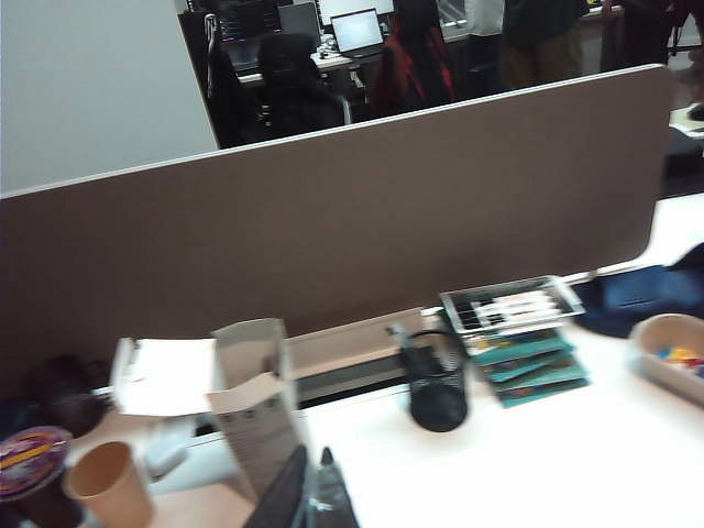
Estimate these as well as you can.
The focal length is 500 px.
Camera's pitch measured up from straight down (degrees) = 60
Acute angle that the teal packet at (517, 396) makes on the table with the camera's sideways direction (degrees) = 4
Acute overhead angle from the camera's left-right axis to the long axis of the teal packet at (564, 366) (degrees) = 8
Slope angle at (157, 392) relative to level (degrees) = 22
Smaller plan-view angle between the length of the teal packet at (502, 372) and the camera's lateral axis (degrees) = 8
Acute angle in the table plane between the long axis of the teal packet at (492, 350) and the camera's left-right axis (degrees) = 5
